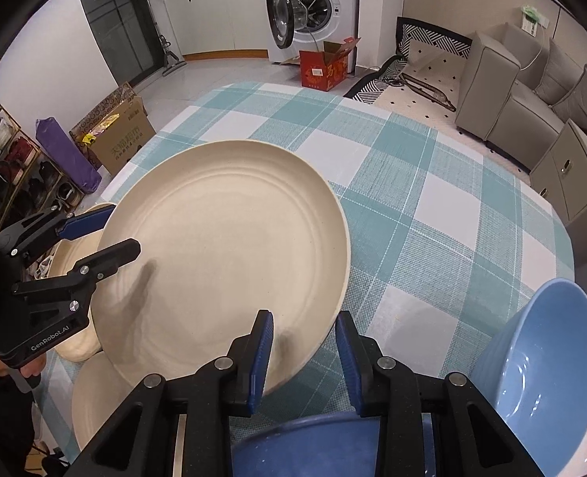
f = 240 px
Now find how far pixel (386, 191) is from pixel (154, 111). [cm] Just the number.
176.0
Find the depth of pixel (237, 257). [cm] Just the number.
16.7
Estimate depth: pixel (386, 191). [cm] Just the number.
23.7
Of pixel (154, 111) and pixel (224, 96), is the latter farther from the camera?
no
